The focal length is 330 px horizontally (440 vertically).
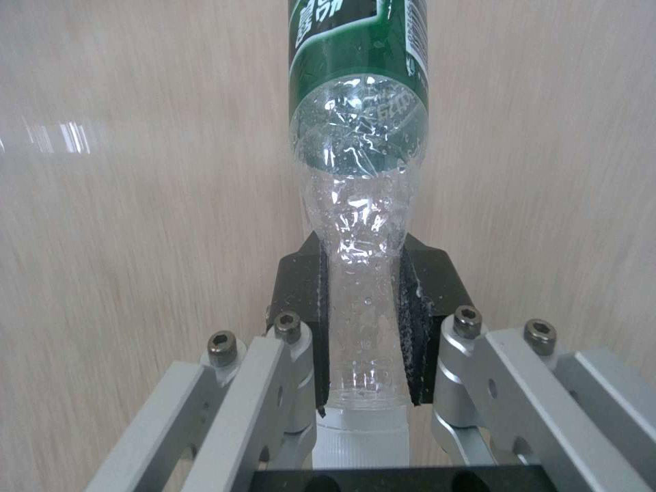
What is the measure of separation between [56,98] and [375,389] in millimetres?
341

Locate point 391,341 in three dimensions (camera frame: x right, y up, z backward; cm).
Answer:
(2.1, -2.5, -11.5)

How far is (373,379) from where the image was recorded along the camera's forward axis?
11.5 cm

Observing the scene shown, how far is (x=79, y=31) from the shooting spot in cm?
33.1

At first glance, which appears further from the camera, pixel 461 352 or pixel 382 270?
pixel 382 270

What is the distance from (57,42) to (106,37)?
0.166 ft

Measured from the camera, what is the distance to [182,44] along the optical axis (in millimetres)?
304

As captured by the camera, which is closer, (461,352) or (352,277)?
(461,352)

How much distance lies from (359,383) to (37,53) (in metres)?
0.399

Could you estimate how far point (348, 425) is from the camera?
0.115 m

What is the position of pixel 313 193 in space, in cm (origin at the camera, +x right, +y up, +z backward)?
(-0.6, 1.4, -12.0)

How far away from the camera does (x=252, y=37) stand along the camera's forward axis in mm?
295

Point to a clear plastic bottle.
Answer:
(361, 206)

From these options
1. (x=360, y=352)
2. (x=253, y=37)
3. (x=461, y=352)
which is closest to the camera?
(x=461, y=352)

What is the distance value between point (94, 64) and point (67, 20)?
0.080m

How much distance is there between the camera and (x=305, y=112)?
4.63 inches

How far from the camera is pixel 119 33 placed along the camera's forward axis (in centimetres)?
32.3

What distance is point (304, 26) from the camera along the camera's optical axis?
0.396 feet
